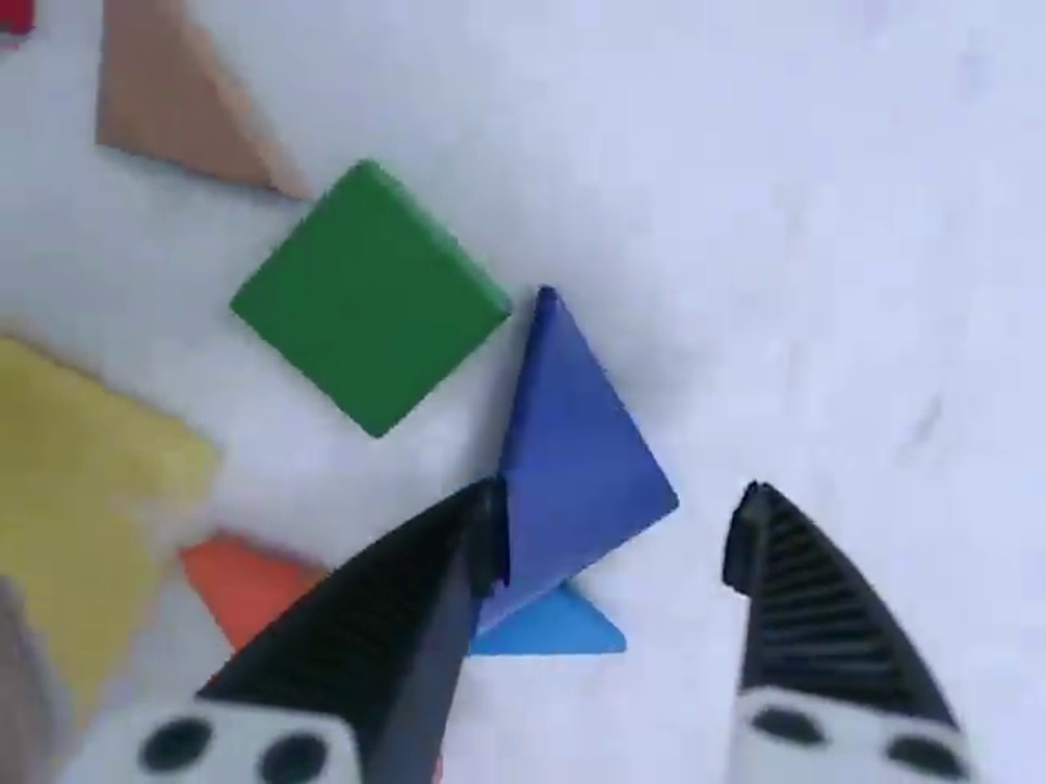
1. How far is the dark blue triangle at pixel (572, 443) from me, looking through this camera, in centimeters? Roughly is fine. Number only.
13
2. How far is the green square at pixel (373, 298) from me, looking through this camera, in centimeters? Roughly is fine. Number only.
13
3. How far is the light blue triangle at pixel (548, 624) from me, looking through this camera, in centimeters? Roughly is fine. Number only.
15
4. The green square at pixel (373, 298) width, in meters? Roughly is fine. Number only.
0.04
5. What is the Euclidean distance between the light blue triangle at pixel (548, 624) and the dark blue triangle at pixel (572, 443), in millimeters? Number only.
42
